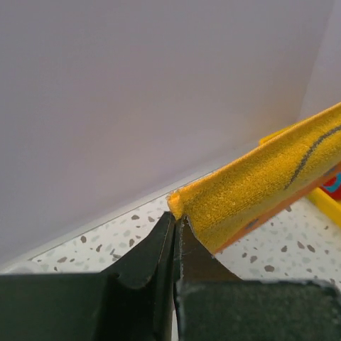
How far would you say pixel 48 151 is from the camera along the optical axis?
1.736 ft

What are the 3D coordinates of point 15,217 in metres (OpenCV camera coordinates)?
(-0.316, 0.095, 0.585)

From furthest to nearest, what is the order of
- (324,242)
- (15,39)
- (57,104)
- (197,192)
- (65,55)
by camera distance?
1. (324,242)
2. (57,104)
3. (65,55)
4. (15,39)
5. (197,192)

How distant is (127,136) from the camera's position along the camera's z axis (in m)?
0.597

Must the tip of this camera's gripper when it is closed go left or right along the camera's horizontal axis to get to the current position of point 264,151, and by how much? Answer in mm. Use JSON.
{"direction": "right", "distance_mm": 53}

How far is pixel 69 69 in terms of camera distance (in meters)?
0.455

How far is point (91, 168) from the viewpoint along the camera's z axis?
0.604 m

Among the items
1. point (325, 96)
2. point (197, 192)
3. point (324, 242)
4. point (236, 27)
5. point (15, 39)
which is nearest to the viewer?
point (197, 192)

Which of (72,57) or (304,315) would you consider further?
(72,57)

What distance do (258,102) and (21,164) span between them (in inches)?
23.18

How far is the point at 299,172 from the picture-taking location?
0.553 feet

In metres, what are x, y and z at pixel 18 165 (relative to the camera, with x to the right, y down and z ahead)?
(-0.274, -0.008, 0.518)

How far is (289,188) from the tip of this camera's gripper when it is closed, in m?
0.077

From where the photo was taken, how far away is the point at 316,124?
0.175 m

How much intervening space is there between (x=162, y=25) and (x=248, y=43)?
0.224m

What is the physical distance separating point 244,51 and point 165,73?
0.202 meters

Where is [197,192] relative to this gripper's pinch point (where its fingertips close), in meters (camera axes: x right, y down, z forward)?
(0.012, -0.014, 0.002)

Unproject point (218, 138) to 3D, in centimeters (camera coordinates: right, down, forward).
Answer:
(13.3, -8.9, 75.9)

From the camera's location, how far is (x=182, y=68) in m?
0.558

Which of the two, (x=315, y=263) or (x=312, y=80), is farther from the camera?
(x=312, y=80)

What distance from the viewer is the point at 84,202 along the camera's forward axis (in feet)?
2.144

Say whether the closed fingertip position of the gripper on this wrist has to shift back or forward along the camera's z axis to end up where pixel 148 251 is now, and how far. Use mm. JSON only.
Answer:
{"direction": "back", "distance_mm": 55}

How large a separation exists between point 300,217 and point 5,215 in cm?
65.2

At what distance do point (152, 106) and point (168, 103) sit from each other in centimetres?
3.8

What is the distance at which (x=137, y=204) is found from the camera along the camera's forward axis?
28.38 inches

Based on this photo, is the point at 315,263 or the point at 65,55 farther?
the point at 315,263

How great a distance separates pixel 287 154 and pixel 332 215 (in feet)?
1.872
